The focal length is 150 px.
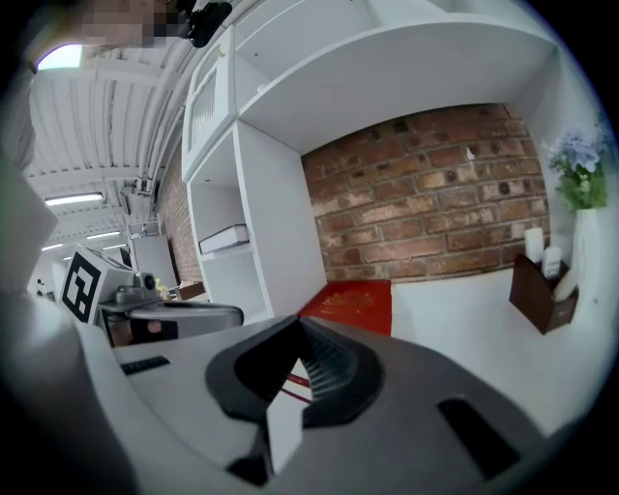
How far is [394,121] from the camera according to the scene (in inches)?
11.97

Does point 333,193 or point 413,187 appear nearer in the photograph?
point 413,187

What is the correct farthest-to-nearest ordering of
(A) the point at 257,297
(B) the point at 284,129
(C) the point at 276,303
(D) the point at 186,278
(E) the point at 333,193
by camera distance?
(D) the point at 186,278
(A) the point at 257,297
(E) the point at 333,193
(B) the point at 284,129
(C) the point at 276,303

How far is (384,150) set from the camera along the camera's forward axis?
1.122 feet

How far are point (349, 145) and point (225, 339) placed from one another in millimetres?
518

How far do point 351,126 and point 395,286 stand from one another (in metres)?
0.421

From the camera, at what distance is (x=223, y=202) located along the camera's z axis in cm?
45.4

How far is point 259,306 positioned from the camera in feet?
1.683

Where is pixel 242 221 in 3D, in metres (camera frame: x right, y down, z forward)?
(-0.229, -0.092, 0.512)

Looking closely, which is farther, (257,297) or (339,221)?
(257,297)

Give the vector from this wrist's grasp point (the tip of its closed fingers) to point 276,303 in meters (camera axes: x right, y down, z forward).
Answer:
(-0.043, 0.046, 0.140)

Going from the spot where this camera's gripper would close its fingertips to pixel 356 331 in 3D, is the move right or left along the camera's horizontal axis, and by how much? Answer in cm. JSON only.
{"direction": "right", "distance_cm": 4.3}

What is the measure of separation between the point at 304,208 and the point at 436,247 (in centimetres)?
37.7

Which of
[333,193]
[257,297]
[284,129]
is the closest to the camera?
[284,129]

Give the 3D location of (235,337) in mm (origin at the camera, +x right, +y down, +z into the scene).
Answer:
(-39, 52, 71)

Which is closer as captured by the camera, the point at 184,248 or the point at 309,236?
the point at 309,236

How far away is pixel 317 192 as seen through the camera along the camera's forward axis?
0.476 m

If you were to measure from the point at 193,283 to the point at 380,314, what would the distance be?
1.225m

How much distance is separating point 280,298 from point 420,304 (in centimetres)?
33.8

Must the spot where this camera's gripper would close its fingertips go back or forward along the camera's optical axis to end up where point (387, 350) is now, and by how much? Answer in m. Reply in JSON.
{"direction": "back", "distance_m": 0.046}

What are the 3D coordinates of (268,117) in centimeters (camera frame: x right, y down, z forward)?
(-7.2, -25.8, 23.1)

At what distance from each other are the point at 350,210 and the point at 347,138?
9.04 inches

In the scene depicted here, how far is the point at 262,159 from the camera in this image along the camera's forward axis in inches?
10.24

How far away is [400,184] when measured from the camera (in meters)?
0.342

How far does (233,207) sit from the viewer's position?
48.6 cm

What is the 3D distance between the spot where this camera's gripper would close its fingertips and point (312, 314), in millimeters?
176

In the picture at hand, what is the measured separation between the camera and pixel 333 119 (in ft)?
0.880
